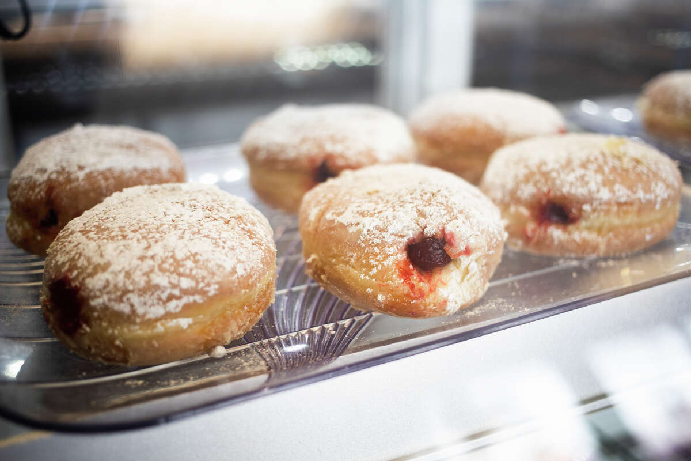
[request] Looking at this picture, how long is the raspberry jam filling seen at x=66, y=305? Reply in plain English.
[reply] Lengthwise, the raspberry jam filling seen at x=66, y=305 comes in at around 21 mm.
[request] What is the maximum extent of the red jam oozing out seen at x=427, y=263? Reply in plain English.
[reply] The length of the red jam oozing out seen at x=427, y=263 is about 28 mm.
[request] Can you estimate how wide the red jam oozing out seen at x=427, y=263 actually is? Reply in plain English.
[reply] In reality, the red jam oozing out seen at x=427, y=263 is 18 mm wide.
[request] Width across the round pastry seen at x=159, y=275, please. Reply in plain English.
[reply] To grasp the round pastry seen at x=159, y=275, the gripper must open about 88 mm.
